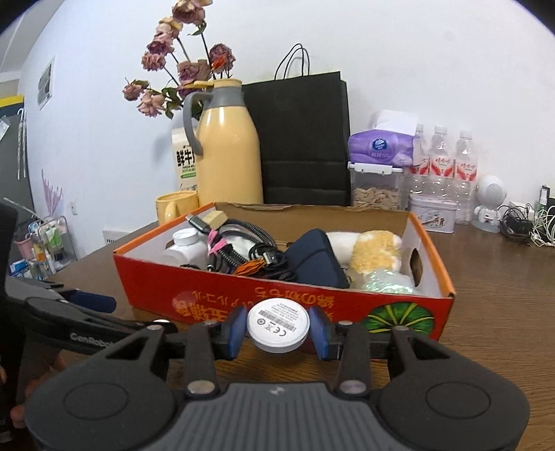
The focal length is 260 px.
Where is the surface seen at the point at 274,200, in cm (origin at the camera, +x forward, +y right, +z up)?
(60.4, -1.1, 11.8)

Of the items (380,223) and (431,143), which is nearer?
(380,223)

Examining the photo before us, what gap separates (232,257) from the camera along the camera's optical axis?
0.26 metres

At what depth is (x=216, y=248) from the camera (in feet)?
0.84

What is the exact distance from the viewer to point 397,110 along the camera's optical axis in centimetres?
50.2

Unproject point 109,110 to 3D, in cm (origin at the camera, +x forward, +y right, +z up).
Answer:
(84.4, -75.8, 62.5)

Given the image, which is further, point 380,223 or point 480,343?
point 380,223

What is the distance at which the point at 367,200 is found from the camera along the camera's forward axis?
1.636 ft

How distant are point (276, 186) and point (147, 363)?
0.56 metres

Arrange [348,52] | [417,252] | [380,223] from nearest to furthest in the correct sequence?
[417,252]
[380,223]
[348,52]

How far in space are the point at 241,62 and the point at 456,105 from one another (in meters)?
0.58

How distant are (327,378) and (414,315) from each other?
0.08m

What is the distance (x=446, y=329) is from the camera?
0.21 metres

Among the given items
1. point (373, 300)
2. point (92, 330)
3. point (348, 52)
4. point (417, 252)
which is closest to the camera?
point (92, 330)

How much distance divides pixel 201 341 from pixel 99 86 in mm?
1372

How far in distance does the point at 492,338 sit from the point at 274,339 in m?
0.23

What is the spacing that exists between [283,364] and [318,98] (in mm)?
502

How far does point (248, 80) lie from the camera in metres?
0.60

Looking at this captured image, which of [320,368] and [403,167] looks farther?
[403,167]

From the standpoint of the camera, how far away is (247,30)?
1.762 ft

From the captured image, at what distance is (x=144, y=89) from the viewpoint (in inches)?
22.01

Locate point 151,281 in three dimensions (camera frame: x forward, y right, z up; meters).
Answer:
(0.233, -0.126, -0.031)

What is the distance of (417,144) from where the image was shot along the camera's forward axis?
0.43m
